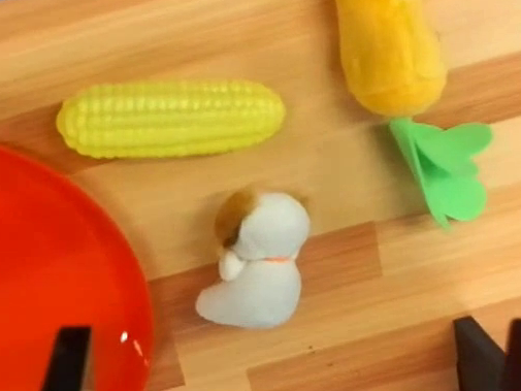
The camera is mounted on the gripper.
Drawing a vertical line through the yellow carrot-like toy near column 386, row 8, how many of the yellow corn toy near column 171, row 120 and the yellow carrot-like toy near column 386, row 8 lie strictly to its right in the picture: none or one?
Answer:
None.
Is it accurate to tell a viewer of this photo that the yellow corn toy near column 171, row 120 sits on the left side of the white small doll?
Answer:
Yes.
When passing the white small doll over to the yellow carrot-like toy near column 386, row 8, does the object travel rightward in the photo?
Answer:
Yes.
If a scanner read this picture from top to bottom, which of the yellow corn toy near column 171, row 120 or the white small doll would get scanned last?
Answer:
The white small doll.
